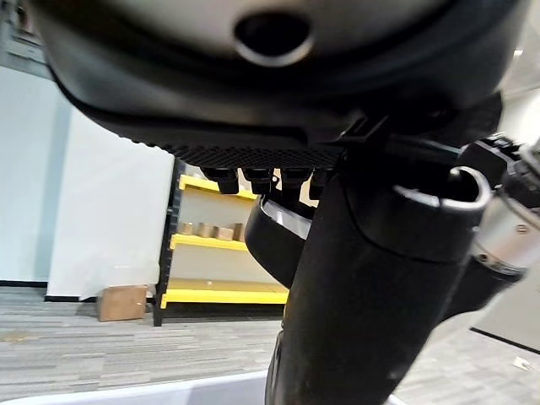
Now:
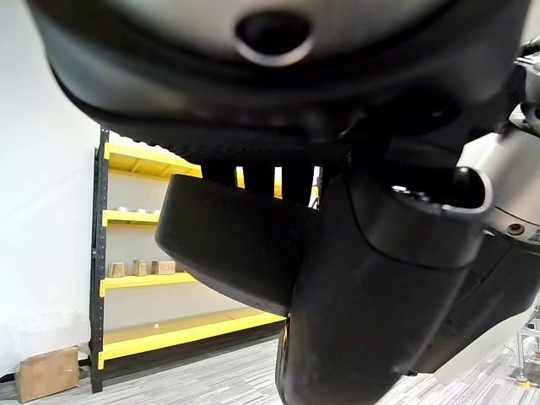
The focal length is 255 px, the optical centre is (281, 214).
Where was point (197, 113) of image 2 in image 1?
on the gripper
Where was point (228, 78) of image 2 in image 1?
on the gripper
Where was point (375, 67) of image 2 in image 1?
on the gripper
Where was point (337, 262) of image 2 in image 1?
on the gripper
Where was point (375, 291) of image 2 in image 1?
on the gripper
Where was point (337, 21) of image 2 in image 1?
on the gripper
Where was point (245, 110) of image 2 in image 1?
on the gripper
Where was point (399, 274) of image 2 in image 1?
on the gripper
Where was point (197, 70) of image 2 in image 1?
on the gripper
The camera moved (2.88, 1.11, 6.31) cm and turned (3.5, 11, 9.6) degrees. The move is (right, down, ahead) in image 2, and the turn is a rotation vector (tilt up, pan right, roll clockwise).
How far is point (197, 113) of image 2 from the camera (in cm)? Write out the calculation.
Match in image 1: it moves with the camera, so can't triangulate
Depth ≈ 5.8 cm
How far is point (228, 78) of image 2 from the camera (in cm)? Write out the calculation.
Match in image 1: it moves with the camera, so can't triangulate
Depth ≈ 5.2 cm
